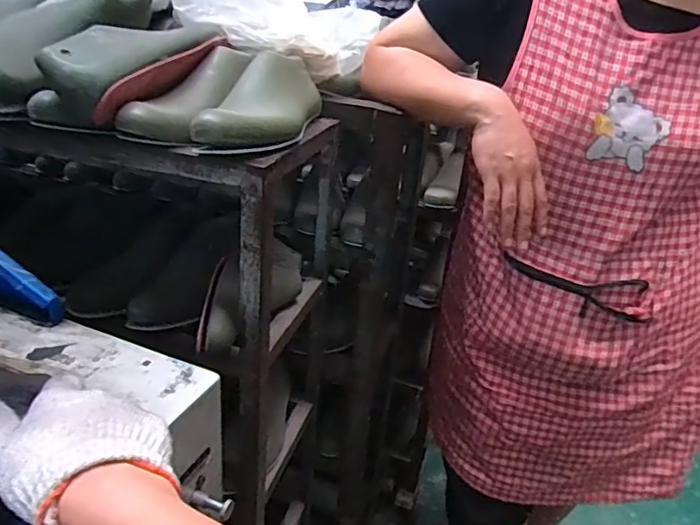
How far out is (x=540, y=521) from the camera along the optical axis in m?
1.158

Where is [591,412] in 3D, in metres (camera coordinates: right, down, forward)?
(0.361, 0.223, 0.817)

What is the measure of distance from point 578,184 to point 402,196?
33.2cm

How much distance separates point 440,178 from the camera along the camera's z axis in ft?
3.719

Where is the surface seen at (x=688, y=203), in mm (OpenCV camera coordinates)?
(454, -80, 722)

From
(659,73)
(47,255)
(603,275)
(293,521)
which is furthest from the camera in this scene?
(293,521)

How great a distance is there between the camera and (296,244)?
2.950 feet

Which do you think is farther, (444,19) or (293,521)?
(293,521)

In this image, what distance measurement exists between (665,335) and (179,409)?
66.5 centimetres

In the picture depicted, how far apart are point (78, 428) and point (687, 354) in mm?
817

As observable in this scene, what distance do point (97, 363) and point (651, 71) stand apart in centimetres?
72.1

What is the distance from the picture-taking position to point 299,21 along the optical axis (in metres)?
0.774

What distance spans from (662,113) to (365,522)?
1137mm

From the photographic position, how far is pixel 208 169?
1.867ft

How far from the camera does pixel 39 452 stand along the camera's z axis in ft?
1.053

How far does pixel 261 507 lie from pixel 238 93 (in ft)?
1.822

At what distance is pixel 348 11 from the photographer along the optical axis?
0.854m

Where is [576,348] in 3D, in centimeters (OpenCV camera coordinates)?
(31.4, 11.9, 75.7)

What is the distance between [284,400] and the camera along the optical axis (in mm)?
914

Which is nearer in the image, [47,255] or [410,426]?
[47,255]

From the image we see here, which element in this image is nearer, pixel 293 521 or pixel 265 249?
pixel 265 249

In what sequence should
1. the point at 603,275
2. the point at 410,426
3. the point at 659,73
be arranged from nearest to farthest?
the point at 659,73 < the point at 603,275 < the point at 410,426

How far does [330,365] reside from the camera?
94.6cm
